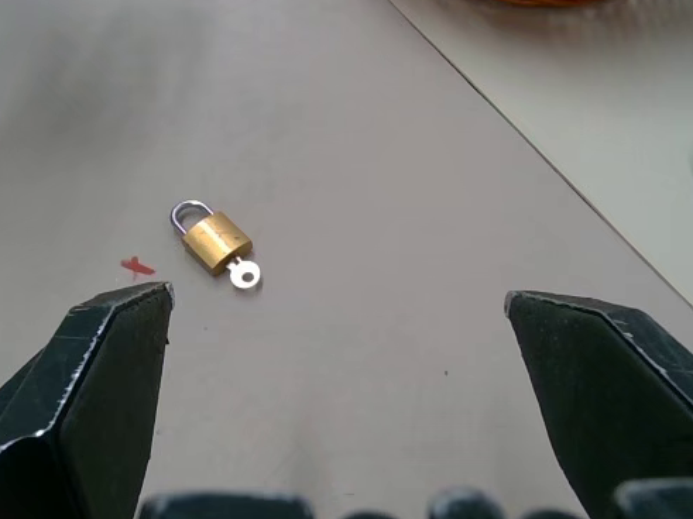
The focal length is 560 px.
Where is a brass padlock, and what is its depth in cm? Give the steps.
Position in the image: (213, 240)
Opposite edges: (200, 260), (235, 225)
Size in pixels = sqrt((235 - 200)^2 + (260 - 225)^2) = 49 px
True size: about 2.2 cm
Depth = focal length * true size / size in pixels = 560 * 2.2 / 49 = 25.1 cm
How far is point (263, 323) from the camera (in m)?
0.234
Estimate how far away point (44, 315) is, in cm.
22.8
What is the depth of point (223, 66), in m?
0.319
